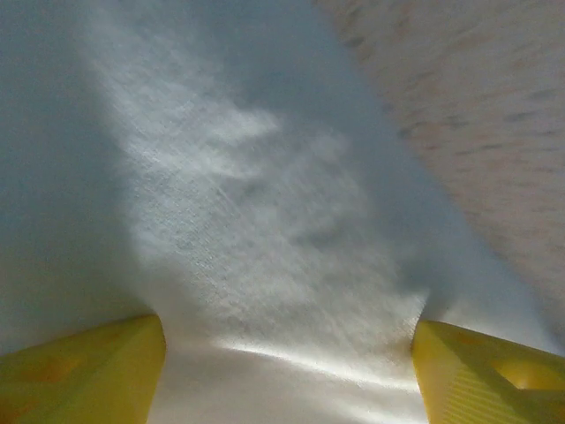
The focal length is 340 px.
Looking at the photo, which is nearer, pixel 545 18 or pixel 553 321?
pixel 545 18

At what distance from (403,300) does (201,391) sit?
73 mm

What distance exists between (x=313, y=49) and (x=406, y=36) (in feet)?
0.087

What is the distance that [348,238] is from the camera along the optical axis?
4.17 inches

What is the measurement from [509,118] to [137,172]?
0.368 ft

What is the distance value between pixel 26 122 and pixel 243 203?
0.171 feet

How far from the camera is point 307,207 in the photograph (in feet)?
0.324

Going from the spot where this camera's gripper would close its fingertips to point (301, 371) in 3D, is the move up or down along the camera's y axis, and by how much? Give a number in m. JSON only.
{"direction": "down", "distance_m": 0.019}

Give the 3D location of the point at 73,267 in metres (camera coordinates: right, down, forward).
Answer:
(-0.053, 0.014, 0.086)

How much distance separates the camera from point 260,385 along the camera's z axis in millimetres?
115

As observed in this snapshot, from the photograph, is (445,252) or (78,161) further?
(445,252)

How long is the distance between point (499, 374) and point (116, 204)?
0.091m

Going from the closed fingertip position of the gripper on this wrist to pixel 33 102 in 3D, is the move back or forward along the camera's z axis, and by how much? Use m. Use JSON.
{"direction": "back", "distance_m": 0.019}

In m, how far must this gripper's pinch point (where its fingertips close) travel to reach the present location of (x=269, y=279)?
0.017

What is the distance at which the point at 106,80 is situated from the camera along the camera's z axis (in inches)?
3.00

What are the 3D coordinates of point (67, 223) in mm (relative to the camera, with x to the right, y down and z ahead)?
(-52, 3, 83)

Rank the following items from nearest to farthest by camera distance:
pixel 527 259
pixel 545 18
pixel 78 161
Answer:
1. pixel 78 161
2. pixel 545 18
3. pixel 527 259

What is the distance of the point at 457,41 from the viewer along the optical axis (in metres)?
0.095

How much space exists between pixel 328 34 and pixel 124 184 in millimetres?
63

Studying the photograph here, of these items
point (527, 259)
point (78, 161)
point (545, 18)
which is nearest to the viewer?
point (78, 161)

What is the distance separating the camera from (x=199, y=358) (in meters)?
0.104

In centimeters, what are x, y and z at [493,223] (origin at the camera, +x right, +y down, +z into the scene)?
(7.5, 0.4, 12.1)

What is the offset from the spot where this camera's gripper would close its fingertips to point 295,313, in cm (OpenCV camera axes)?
(0.3, -0.3, 1.2)

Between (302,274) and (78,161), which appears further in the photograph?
(302,274)

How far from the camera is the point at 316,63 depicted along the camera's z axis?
87 millimetres

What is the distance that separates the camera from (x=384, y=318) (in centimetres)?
11.6

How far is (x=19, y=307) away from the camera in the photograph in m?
0.087
